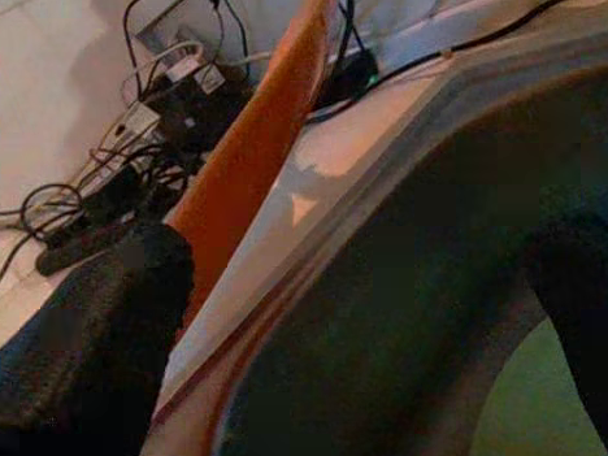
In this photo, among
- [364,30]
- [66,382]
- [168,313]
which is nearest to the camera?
[66,382]

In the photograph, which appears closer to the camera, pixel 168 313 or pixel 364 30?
pixel 168 313

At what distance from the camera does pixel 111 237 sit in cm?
68.1

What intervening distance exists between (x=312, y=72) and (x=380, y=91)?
0.310 m

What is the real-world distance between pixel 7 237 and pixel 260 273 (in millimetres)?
605

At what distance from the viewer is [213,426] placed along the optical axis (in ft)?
0.906

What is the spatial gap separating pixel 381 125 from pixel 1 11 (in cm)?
69.2

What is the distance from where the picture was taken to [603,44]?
33.7cm

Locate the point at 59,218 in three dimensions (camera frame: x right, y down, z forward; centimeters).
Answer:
(-36.9, -1.5, 79.9)

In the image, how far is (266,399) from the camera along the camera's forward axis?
0.304 meters

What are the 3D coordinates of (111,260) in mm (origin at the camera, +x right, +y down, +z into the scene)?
(-30, 5, 82)

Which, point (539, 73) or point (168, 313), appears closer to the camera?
point (168, 313)

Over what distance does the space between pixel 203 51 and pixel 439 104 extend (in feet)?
1.596

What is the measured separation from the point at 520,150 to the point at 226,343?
0.251 m

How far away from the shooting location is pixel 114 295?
7.4 centimetres

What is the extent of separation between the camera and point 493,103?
0.377 meters

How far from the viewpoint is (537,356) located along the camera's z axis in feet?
1.242

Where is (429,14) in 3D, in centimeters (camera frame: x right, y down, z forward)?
(12.4, -21.1, 49.3)

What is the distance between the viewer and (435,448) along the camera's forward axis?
364 mm

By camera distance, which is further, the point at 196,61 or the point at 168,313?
the point at 196,61

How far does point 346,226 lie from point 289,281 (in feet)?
0.189

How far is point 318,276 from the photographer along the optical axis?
34.2cm

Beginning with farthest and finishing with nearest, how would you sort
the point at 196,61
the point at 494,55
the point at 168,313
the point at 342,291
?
1. the point at 196,61
2. the point at 494,55
3. the point at 342,291
4. the point at 168,313
